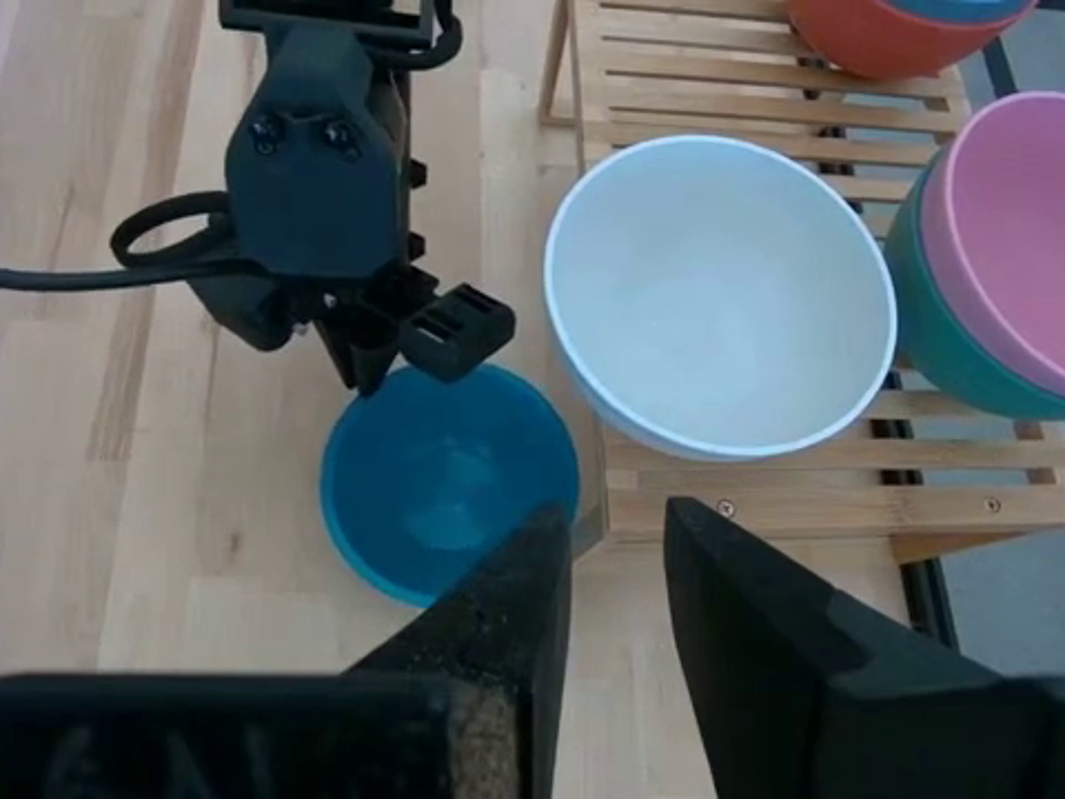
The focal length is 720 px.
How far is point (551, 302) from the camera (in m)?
0.285
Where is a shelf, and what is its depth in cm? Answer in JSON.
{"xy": [697, 67], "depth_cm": 43.8}
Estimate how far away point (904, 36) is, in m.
0.381
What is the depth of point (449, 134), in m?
0.599
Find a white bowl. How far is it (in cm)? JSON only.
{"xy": [719, 289], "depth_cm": 34.8}
